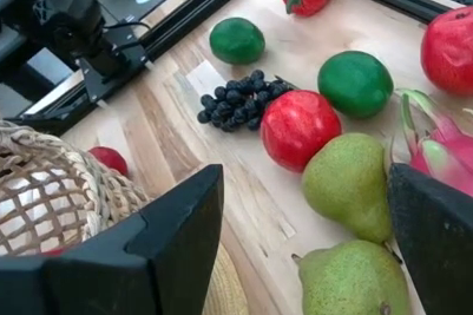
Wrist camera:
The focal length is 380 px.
Input: Suppose a check flags an error unless the dragon fruit at [471, 164] sits left of the gripper from the camera's view. Would the check pass?
A) yes
B) no
Output: B)
Input: To centre the red apple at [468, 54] by trimming the frame, which side should I trim, left or right?
A) left
B) right
Output: A)
Input: Which side of the image, right or left, is farther from the dragon fruit at [471, 164]?
A) right
B) left
Output: B)
Input: Would the produce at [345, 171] be right of centre in a horizontally flipped copy of this image?
A) no
B) yes
Output: A)
Input: Sorting the red apple and the produce by pixel row counted from the top, smallest first, which ends up first in the list: the red apple or the produce?
A) the red apple
B) the produce
Output: A)
Input: Slicing the image top to bottom at a point between the produce and the red apple, would the red apple be in the left or right half?
A) right
B) left
Output: A)
